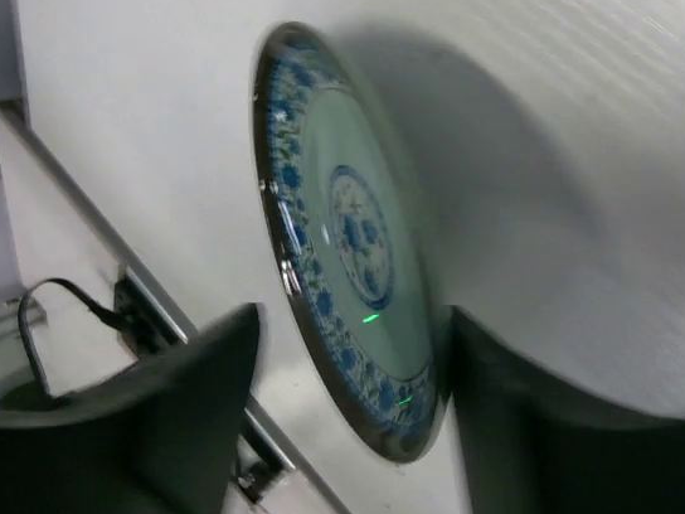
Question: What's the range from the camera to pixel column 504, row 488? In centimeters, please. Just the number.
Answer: 8

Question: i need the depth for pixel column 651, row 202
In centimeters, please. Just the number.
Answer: 13

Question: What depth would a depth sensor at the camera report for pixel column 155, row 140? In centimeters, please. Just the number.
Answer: 29

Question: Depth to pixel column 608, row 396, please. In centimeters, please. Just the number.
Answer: 16

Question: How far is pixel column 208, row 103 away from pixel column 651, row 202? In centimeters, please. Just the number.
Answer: 20

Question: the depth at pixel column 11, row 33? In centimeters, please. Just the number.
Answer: 40

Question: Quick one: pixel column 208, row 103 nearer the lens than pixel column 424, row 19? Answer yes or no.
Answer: no

